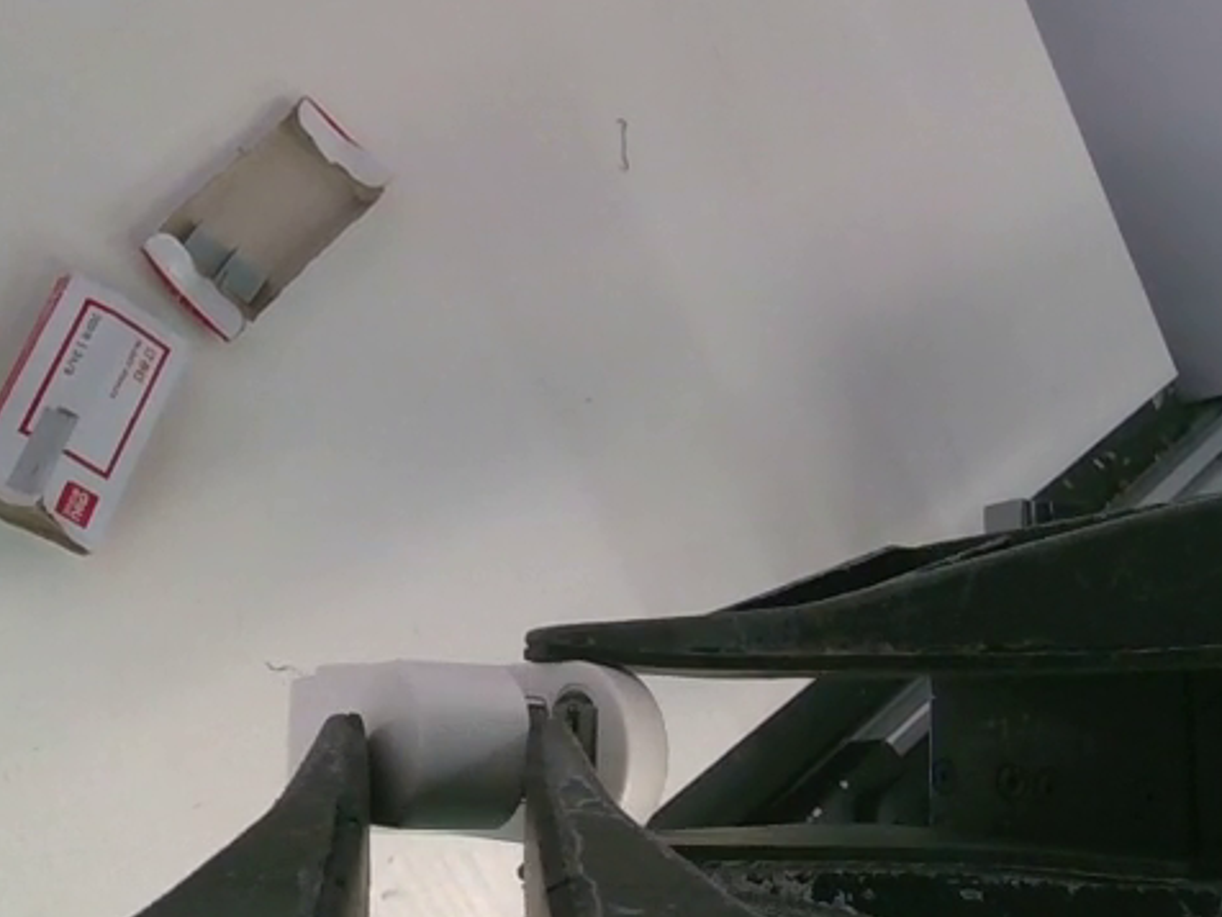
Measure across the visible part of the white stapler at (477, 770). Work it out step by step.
Actual size ≈ 2.2 cm
Edges: (477, 663), (477, 836)
Size in the image = 836 - 663 = 173 px
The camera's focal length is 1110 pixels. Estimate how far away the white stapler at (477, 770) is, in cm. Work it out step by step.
Distance = focal length × actual size / size in the image = 1110 × 2.2 / 173 = 14.1 cm
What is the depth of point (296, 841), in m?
0.10
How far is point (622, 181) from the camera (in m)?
0.42
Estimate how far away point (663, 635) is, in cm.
16.3
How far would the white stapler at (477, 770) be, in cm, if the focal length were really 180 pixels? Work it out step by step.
Distance = focal length × actual size / size in the image = 180 × 2.2 / 173 = 2.3 cm
